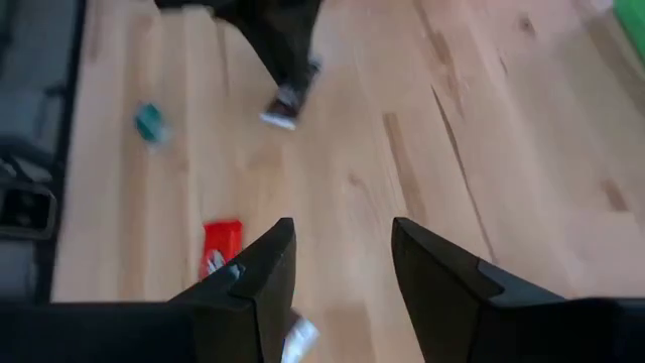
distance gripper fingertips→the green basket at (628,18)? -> 276mm
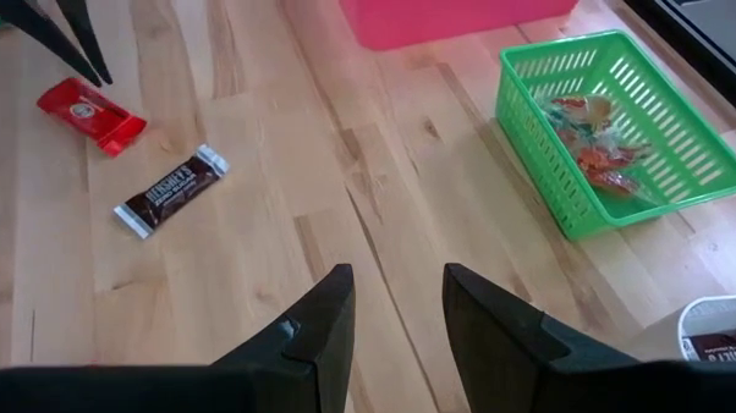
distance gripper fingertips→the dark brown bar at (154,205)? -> 228mm
